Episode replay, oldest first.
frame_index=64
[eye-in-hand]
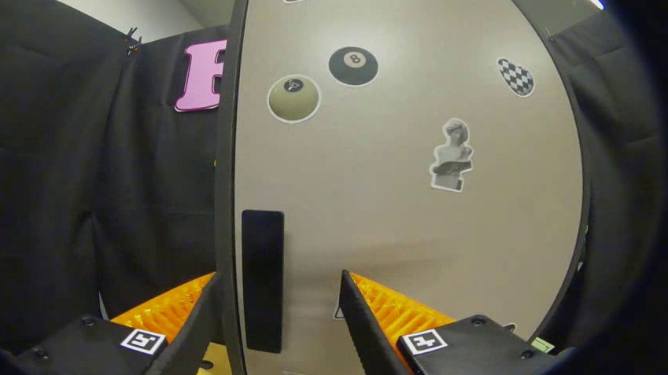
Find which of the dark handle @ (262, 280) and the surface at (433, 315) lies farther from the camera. Ranking the dark handle @ (262, 280) and the surface at (433, 315) by depth, the farther comes out as the dark handle @ (262, 280).
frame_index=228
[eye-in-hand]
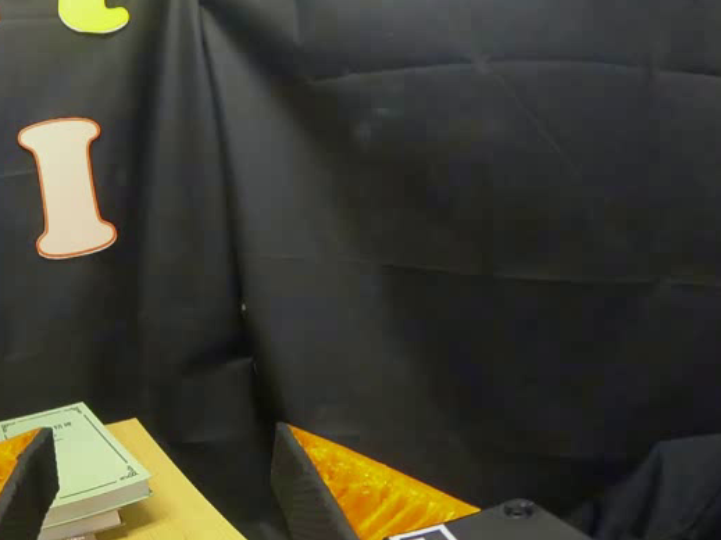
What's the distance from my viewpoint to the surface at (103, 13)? Measured from the camera, the surface at (103, 13) is 68cm away.
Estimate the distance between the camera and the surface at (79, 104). Relative to the camera, the surface at (79, 104) sits at a depth of 66cm.
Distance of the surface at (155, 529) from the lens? Measured from the camera, the surface at (155, 529) is 48cm away.
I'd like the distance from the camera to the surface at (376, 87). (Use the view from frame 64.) The surface at (376, 87) lies at roughly 19cm from the camera.
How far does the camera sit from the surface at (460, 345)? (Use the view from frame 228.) The range from the camera to the surface at (460, 345) is 75cm.
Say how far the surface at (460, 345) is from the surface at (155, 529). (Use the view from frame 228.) The distance separating the surface at (460, 345) and the surface at (155, 529) is roughly 58cm.
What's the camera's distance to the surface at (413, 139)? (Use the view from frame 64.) The camera's distance to the surface at (413, 139) comes out to 19cm.
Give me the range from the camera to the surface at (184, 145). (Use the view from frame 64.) The surface at (184, 145) appears at a camera distance of 66cm.
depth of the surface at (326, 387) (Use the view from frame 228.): Seen from the camera, the surface at (326, 387) lies at a depth of 86cm.
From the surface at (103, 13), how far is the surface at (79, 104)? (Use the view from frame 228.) Measured in 3D, the distance from the surface at (103, 13) to the surface at (79, 104) is 27cm.
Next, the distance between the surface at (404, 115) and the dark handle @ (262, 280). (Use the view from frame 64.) A straight line from the surface at (404, 115) to the dark handle @ (262, 280) would be 18cm long.
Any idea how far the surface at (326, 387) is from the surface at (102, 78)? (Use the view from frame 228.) The Euclidean distance from the surface at (326, 387) to the surface at (102, 78) measures 85cm.
